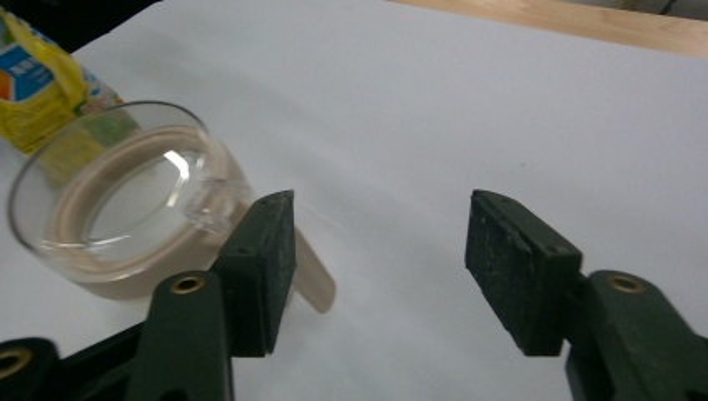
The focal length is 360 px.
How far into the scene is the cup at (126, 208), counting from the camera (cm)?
15.9 centimetres

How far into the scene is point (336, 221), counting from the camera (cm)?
23.4 centimetres

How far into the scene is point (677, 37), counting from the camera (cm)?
30.0 centimetres

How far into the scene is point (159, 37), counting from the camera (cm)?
45.0 centimetres

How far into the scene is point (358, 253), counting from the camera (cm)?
21.7 centimetres

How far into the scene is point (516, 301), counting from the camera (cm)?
7.8 centimetres

